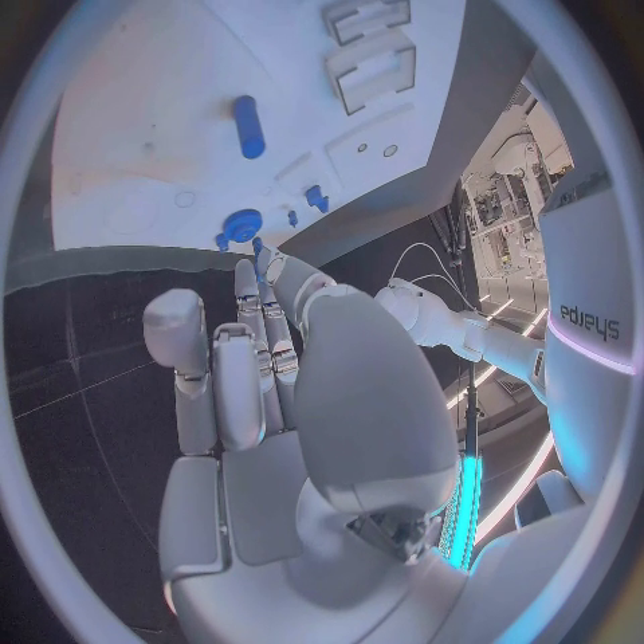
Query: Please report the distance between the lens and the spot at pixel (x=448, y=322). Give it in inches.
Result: 15.2 in
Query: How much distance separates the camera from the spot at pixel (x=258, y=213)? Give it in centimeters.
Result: 24.4 cm
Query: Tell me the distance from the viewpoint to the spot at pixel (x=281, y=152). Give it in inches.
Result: 6.3 in
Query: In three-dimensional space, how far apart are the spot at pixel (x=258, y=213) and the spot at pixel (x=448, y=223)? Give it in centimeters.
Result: 78.6 cm
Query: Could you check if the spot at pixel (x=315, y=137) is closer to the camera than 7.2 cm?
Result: no
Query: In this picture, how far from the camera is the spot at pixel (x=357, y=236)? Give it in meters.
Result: 0.597 m
